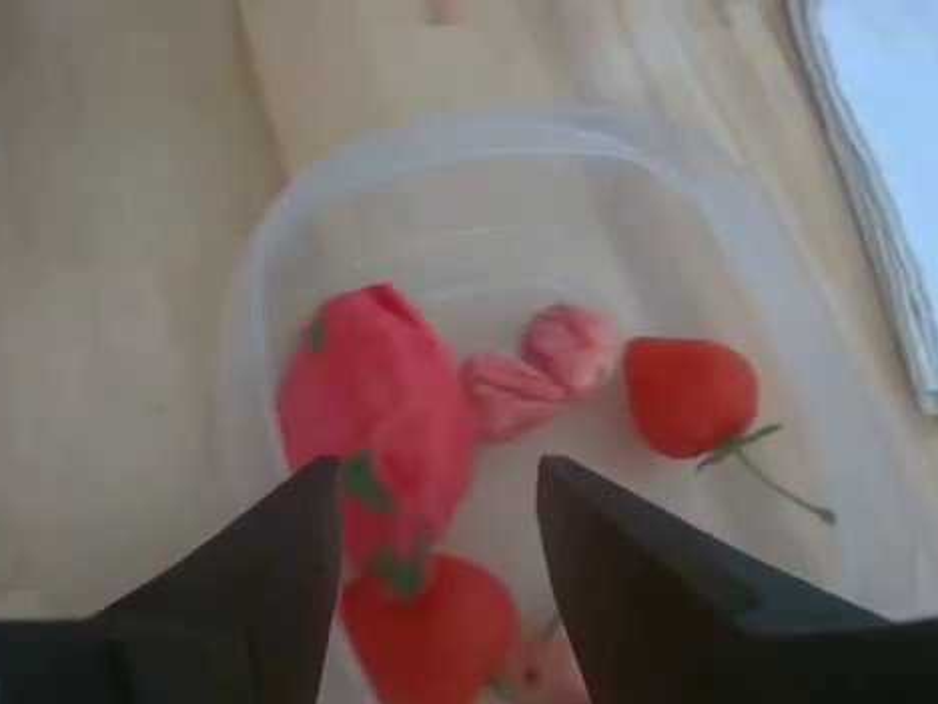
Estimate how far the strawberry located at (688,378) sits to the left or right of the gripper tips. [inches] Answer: Right 3.1 in
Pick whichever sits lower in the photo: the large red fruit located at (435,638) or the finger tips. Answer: The large red fruit located at (435,638)
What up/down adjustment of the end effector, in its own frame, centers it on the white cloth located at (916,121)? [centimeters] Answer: Up 5.7 cm
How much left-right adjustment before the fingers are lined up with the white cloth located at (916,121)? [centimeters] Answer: Right 24.0 cm
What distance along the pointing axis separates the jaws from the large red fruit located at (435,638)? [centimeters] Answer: 1.6 cm
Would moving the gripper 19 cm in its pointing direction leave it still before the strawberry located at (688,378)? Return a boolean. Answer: False
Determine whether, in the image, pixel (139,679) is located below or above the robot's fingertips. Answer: Below
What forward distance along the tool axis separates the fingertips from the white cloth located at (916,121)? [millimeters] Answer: 229 mm
